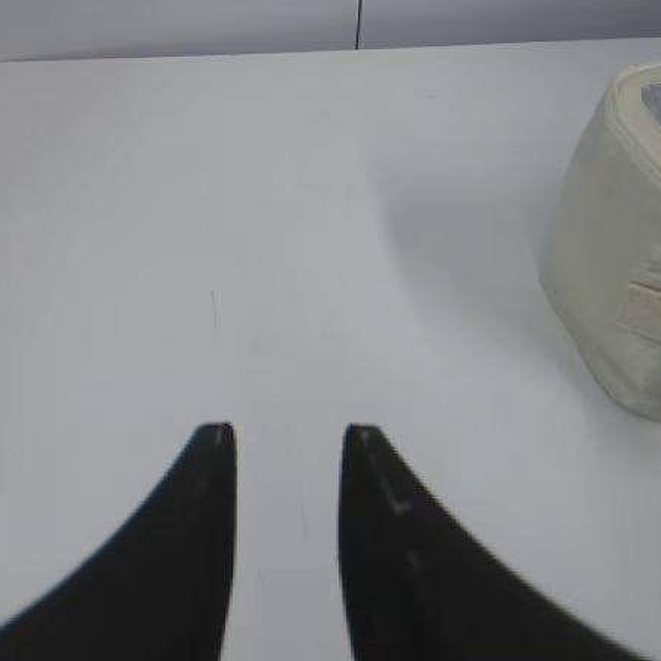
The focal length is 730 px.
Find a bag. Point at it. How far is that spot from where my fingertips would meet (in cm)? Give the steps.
Where the fingertips would meet: pixel (283, 471), depth ~ 12.0 cm
Bag: pixel (658, 264), depth ~ 35.0 cm
Forward = object depth - fingertip depth = 35.0 - 12.0 = 23.0 cm
Right of the fingertips ~ 18.2 cm
Down from the fingertips ~ -3.8 cm
Straight-line distance = sqrt(forward**2 + right**2 + down**2) = sqrt(23.0**2 + 18.2**2 + (-3.8)**2) = 29.6 cm
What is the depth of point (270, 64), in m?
0.71
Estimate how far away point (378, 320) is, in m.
0.48
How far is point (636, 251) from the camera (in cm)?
36.5
